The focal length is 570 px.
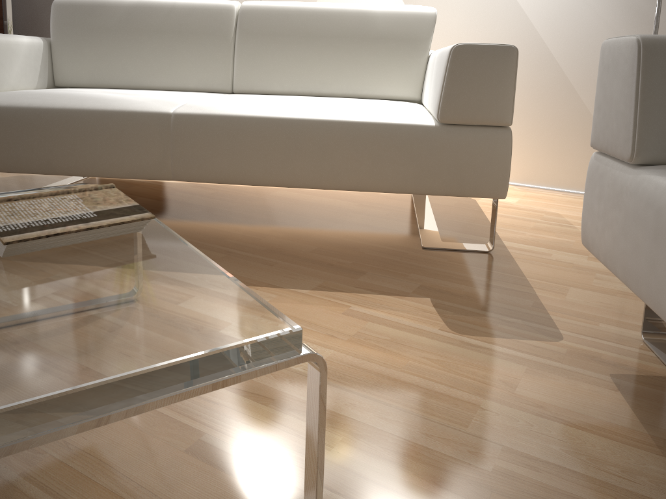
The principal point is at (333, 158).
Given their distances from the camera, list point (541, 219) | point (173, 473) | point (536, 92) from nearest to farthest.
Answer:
point (173, 473) < point (541, 219) < point (536, 92)

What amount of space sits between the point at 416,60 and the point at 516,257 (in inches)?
31.1

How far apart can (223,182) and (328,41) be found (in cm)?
77

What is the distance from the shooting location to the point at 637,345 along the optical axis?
1095 mm

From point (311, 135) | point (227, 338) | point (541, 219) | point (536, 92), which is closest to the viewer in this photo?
point (227, 338)

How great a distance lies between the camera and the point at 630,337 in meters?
1.13

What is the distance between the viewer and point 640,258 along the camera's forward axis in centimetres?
82

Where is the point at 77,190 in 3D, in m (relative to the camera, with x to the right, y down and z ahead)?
(-0.40, 0.05, 0.90)

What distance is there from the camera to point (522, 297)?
1.31m

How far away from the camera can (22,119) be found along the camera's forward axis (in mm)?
1536

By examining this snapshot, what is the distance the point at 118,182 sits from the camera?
235 cm

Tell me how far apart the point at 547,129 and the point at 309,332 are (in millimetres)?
1751

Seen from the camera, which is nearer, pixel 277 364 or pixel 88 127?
pixel 277 364

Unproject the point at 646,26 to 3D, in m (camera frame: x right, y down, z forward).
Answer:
(1.23, -0.52, 2.24)

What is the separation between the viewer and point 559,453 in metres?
0.78

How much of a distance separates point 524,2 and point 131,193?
182 cm

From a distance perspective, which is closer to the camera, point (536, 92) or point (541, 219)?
point (541, 219)

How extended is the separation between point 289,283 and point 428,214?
0.80 meters

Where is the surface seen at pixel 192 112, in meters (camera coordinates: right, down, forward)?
(-0.37, -0.12, 1.51)

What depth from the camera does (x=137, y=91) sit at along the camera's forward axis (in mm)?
1884

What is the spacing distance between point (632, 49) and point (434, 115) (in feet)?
2.04

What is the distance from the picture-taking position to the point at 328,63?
6.70 feet

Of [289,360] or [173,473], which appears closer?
[289,360]
